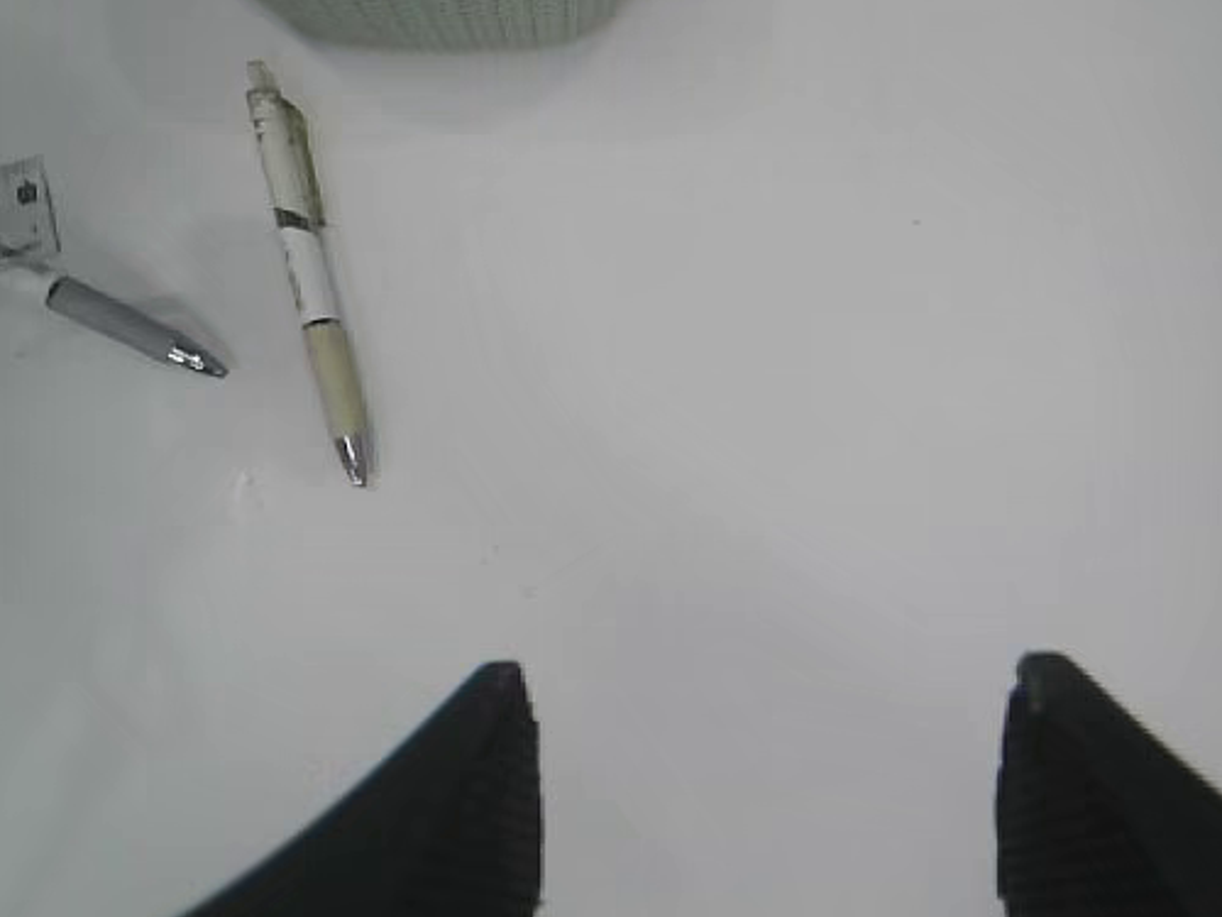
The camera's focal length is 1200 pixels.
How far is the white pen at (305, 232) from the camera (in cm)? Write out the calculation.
Actual size ≈ 15.0 cm
Edge pixels: (265, 64), (365, 485)
Size in pixels = √((365 - 265)² + (485 - 64)²) = 433 px
Distance = focal length · actual size / size in pixels = 1200 · 15.0 / 433 = 41.6 cm
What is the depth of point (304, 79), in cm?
41.7
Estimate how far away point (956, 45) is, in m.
0.445
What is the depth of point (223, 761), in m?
0.377
